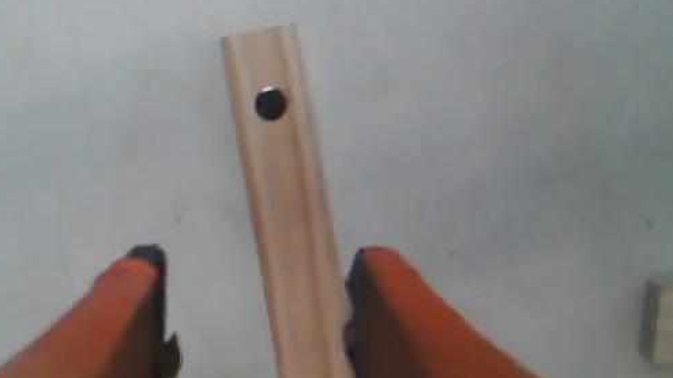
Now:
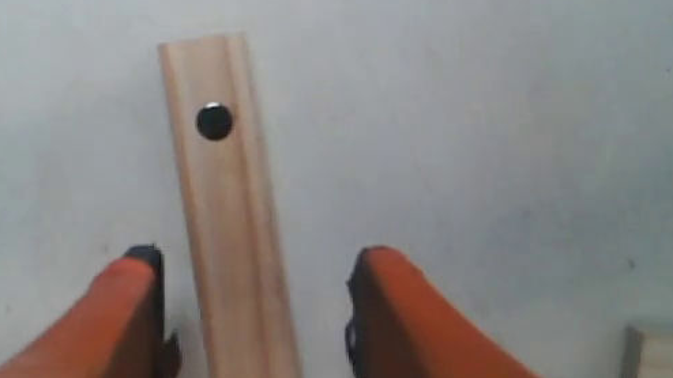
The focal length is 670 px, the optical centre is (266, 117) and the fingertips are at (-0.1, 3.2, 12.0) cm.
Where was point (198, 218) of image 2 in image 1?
[257, 190]
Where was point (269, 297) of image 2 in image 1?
[322, 260]
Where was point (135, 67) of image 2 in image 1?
[199, 57]
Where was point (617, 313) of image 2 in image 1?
[637, 268]
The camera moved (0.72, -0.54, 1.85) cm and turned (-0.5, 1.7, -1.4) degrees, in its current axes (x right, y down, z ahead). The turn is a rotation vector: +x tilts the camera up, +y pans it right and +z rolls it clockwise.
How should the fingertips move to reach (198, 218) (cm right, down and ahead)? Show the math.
Same point in image 1: (257, 190)
Lens distortion: small
Corrected for the turn = (257, 190) rotated by (0.5, -1.7, 1.4) degrees = (235, 184)
Parallax in x = 235 − 198 = 37 px
Pixels from centre = 235 − 266 = -31 px
Depth = (focal length × move right − pixels from centre × move ahead) ÷ parallax = (670 × 0.72 − (-31) × 1.85) ÷ 37 = (482.4 − (-57.35)) ÷ 37 = 539.75 ÷ 37 = 14.6 cm
Right of the camera = (x − centre x) × depth ÷ focal length = (198 − 266) × 14.6 ÷ 670 = -1.5 cm
Down from the camera = (y − centre y) × depth ÷ focal length = (218 − 117) × 14.6 ÷ 670 = 2.2 cm
From the fingertips = (right, down, depth) − fingertips = (-1.5, 2.2, 14.6) − (-0.1, 3.2, 12.0) = (-1.4, -1.0, 2.6) cm
Would the fingertips close on that exact spot? no
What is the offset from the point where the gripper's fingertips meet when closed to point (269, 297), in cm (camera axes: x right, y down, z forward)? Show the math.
Same point in image 1: (322, 260)
Lens distortion: small
Corrected for the turn = (322, 260) rotated by (0.5, -1.7, 1.4) degrees = (299, 255)
Parallax in y = 255 − 297 = -42 px
Pixels from centre = 255 − 117 = 138 px
Depth = (focal length × move down − pixels from centre × move ahead) ÷ parallax = (670 × (-0.54) − 138 × 1.85) ÷ (-42) = (-361.8 − 255.3) ÷ (-42) = -617.1 ÷ (-42) = 14.7 cm
Right of the camera = (x − centre x) × depth ÷ focal length = (269 − 266) × 14.7 ÷ 670 = 0.1 cm
Down from the camera = (y − centre y) × depth ÷ focal length = (297 − 117) × 14.7 ÷ 670 = 3.9 cm
From the fingertips = (right, down, depth) − fingertips = (0.1, 3.9, 14.7) − (-0.1, 3.2, 12.0) = (0.2, 0.7, 2.7) cm
Would the fingertips close on that exact spot? no
